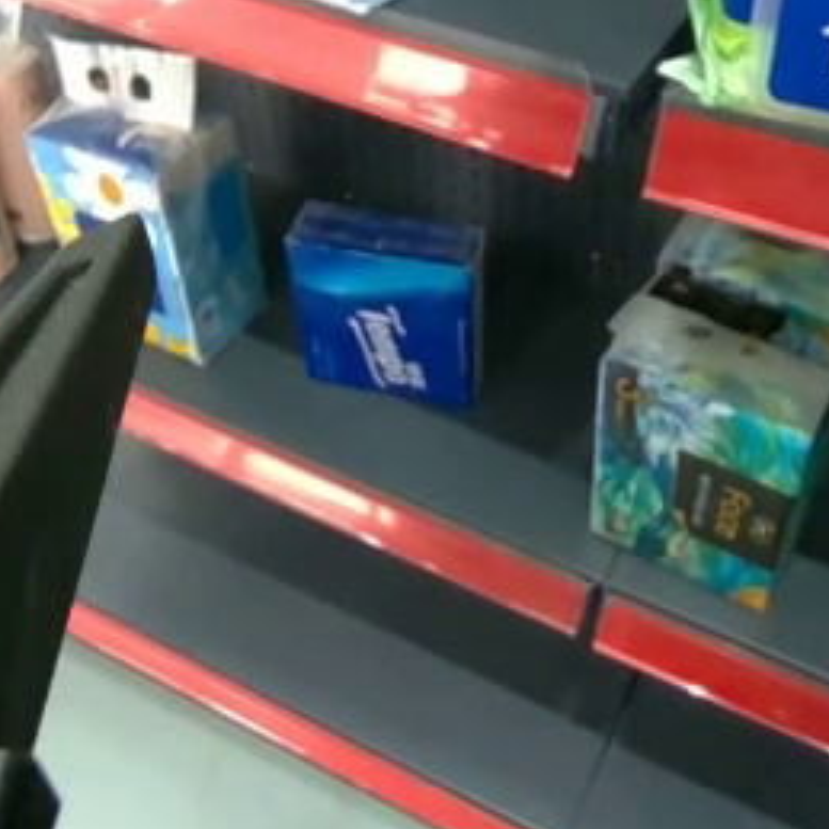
From the image, the width of the small blue box seen at (388, 305) is estimated at 0.158 m.
The image puts the small blue box seen at (388, 305) at a depth of 0.840 m.
Along the camera's viewing axis, the teal box seen at (721, 417) is 0.629 m out.
